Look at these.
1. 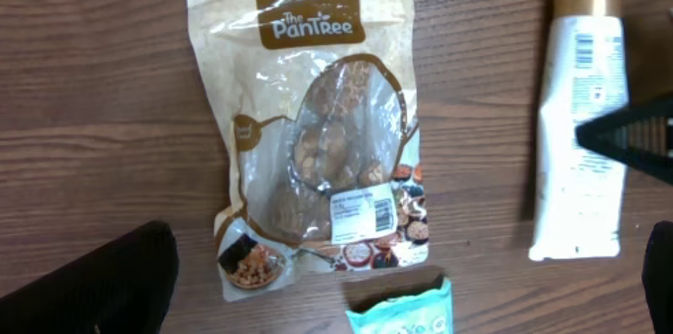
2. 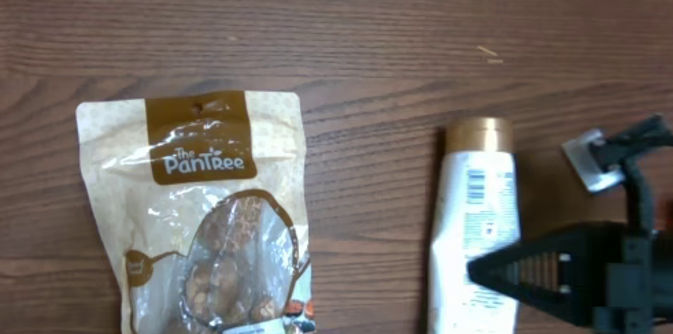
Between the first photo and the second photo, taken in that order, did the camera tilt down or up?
Up.
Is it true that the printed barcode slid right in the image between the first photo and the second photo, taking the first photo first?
No.
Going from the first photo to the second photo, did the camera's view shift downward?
No.
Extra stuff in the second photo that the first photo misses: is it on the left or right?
Right.
